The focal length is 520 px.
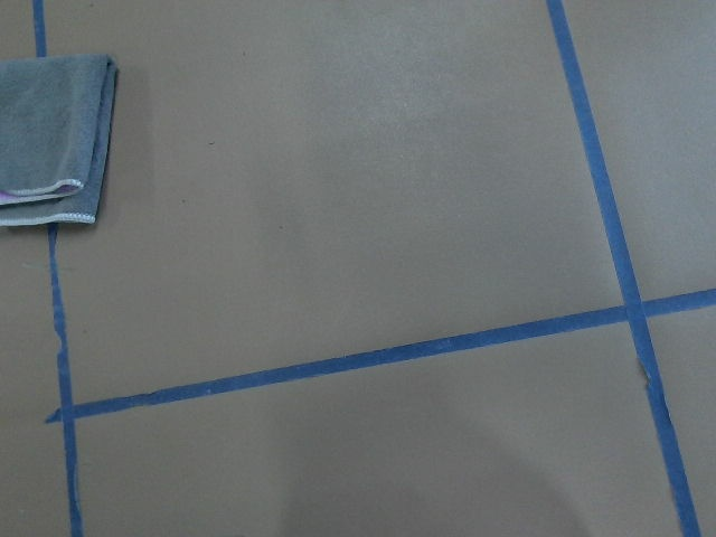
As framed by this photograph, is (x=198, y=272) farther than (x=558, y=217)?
Yes

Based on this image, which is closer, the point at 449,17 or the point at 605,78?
the point at 605,78

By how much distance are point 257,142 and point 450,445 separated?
25.3 centimetres

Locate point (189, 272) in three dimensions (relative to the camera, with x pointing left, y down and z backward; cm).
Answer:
(12.5, 0.4, -38.1)

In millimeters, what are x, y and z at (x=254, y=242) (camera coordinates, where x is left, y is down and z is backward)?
(76, -18, -375)

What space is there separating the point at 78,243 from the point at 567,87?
0.38m

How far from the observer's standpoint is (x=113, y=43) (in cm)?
41.9

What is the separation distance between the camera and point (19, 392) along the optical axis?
1.288 ft

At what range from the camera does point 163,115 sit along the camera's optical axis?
402 millimetres

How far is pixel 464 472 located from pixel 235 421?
0.519ft

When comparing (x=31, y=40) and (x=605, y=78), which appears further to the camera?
(x=31, y=40)

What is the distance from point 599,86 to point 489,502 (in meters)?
0.28

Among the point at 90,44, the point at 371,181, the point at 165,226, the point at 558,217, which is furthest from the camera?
the point at 90,44

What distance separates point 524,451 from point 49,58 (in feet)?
1.49

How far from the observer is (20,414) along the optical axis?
0.39m

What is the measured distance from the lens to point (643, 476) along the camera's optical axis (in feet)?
1.02

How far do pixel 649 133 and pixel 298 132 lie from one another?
0.24 metres

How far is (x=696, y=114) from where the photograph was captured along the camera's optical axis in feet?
1.09

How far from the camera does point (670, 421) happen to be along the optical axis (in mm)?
313

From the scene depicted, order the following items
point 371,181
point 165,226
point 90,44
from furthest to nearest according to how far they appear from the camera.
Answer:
point 90,44 → point 165,226 → point 371,181

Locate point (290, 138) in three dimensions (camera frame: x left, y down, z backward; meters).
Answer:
(0.051, -0.095, -0.381)

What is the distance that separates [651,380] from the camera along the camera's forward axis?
12.51 inches

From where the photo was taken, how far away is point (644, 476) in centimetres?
31.1
